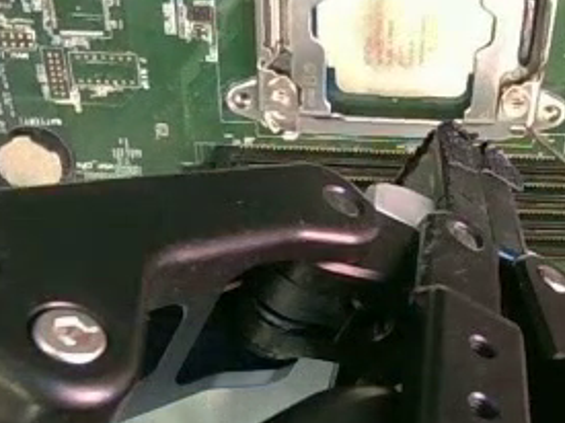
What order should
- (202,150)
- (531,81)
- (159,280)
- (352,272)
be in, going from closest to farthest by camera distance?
(159,280) → (352,272) → (531,81) → (202,150)

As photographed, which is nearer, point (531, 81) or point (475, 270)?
point (475, 270)

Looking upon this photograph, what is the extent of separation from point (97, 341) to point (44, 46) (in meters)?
0.193

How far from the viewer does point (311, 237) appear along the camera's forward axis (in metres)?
0.102

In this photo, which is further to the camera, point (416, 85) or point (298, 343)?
point (416, 85)

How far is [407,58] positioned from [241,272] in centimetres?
14.6

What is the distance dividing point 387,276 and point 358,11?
0.427 ft

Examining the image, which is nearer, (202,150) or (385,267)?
(385,267)

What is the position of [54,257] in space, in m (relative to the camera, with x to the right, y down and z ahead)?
(-0.021, 0.004, 0.080)

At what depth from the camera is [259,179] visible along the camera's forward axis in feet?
0.350

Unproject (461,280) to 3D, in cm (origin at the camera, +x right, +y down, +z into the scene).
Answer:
(2.4, 0.9, 10.6)

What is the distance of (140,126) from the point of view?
10.21 inches

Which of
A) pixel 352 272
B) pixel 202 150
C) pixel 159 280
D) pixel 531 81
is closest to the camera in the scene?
pixel 159 280

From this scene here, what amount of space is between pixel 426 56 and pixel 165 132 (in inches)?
3.32

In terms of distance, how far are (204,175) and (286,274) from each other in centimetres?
1.6

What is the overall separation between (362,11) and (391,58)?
0.016 meters

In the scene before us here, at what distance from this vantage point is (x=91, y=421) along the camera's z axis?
0.071 meters

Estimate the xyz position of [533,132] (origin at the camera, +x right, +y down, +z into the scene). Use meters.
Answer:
(0.076, -0.024, 0.241)

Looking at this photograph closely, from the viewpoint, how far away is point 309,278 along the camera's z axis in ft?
0.346

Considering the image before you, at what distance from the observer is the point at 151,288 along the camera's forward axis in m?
0.085

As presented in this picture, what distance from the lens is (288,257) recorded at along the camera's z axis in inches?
3.99

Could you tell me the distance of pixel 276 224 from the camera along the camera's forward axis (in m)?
0.100

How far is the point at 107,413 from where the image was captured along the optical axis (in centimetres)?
7.1
